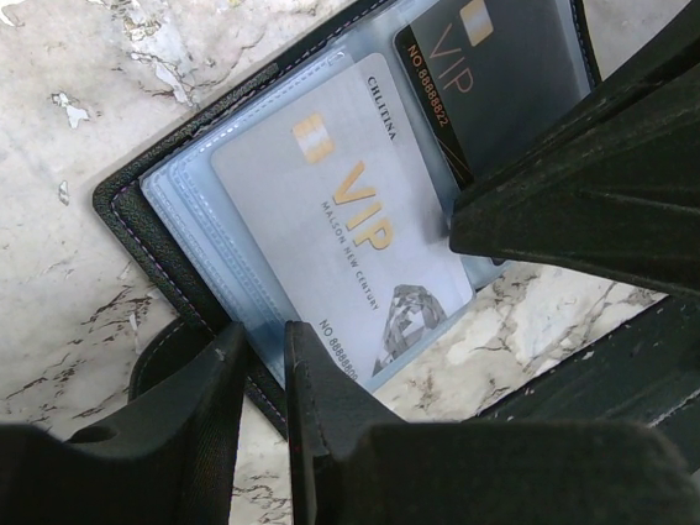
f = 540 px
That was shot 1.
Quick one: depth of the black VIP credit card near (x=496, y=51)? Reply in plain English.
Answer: 16.3 centimetres.
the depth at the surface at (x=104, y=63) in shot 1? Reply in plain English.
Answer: It's 11.8 centimetres away.
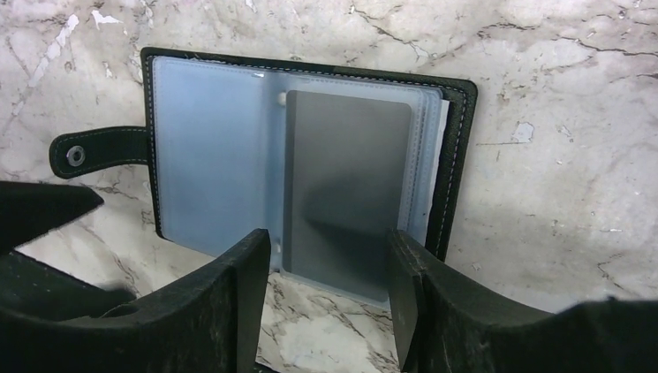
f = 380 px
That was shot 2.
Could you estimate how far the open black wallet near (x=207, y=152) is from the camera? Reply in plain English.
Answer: 18.4 centimetres.
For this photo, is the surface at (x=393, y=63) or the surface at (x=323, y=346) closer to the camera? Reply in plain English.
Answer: The closer one is the surface at (x=393, y=63).
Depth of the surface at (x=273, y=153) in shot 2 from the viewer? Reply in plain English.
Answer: About 17.2 centimetres from the camera.
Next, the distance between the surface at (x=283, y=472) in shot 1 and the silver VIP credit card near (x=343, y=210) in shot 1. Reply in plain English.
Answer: Looks like 9.1 centimetres.
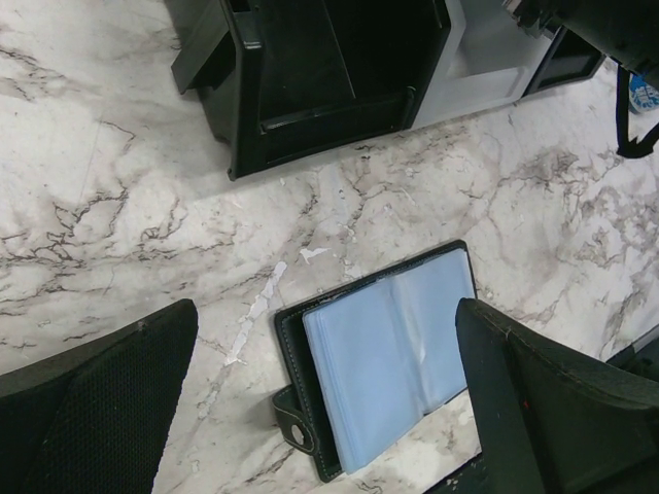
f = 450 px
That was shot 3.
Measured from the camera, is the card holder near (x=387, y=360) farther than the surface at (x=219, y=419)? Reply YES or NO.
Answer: YES
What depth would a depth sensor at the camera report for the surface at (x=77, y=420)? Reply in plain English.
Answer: I'd say 8.3 centimetres.
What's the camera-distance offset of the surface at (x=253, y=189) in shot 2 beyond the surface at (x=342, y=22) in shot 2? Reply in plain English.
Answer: About 2.6 centimetres further away.
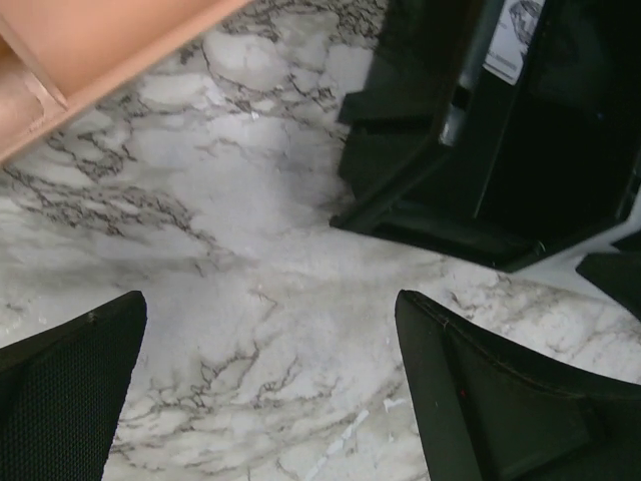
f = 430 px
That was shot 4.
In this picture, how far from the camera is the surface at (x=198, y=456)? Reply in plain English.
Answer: I'd say 22.1 centimetres.
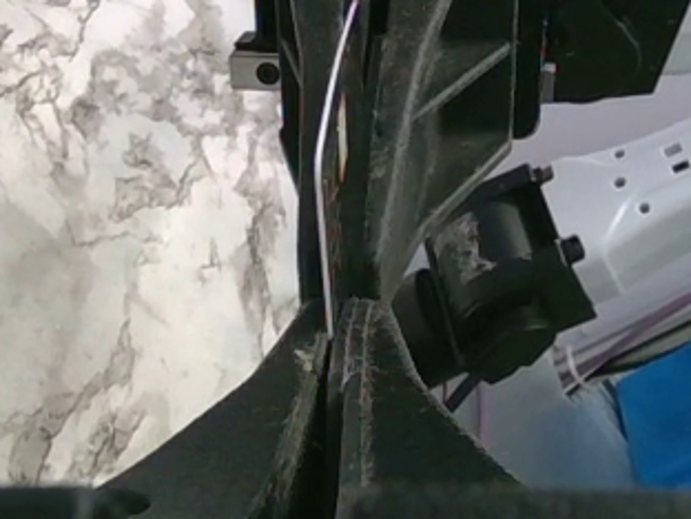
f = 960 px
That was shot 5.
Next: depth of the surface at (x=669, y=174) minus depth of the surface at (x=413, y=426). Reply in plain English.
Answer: My estimate is 36.0 centimetres.
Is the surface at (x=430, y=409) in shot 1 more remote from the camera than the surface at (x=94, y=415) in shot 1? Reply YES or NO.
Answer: YES
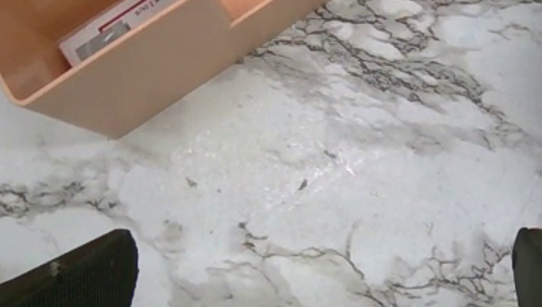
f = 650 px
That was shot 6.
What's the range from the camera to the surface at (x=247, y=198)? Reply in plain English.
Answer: Close to 32.3 centimetres.
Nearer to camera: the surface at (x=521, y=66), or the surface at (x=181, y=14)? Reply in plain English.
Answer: The surface at (x=181, y=14) is the nearer one.
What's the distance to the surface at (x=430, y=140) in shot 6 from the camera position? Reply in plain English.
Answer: Approximately 31.2 centimetres.
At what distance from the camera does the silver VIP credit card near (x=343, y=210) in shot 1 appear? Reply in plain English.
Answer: Close to 14.9 centimetres.
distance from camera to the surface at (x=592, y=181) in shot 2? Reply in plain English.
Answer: About 13.4 centimetres from the camera.
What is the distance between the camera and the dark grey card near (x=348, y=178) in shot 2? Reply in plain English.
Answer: It's about 15.9 centimetres away.
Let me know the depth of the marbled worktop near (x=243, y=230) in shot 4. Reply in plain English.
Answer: Somewhere near 20.7 centimetres.
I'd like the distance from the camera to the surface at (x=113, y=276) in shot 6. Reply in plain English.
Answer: Close to 13.8 centimetres.
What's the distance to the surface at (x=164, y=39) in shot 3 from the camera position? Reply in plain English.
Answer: Roughly 22.7 centimetres.
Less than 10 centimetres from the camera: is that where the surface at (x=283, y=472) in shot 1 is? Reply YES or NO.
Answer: NO
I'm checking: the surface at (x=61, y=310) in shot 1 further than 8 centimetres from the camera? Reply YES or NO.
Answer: YES
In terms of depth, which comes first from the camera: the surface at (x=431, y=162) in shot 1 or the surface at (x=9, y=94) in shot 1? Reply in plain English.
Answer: Going with the surface at (x=9, y=94) in shot 1.
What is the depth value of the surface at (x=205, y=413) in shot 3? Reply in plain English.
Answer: Maybe 22.4 centimetres.
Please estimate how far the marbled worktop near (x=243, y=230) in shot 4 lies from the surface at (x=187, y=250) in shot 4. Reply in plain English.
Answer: It's about 2.8 centimetres.
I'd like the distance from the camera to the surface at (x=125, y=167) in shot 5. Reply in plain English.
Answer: I'd estimate 46.6 centimetres.
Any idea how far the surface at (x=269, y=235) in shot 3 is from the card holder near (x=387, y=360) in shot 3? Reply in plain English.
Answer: 10.5 centimetres
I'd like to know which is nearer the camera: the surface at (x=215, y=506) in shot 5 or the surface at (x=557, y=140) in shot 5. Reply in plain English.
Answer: That's the surface at (x=215, y=506) in shot 5.
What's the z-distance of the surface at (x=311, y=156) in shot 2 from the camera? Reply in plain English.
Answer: Close to 16.3 centimetres.
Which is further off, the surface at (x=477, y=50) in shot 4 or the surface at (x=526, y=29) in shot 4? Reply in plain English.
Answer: The surface at (x=526, y=29) in shot 4 is more distant.
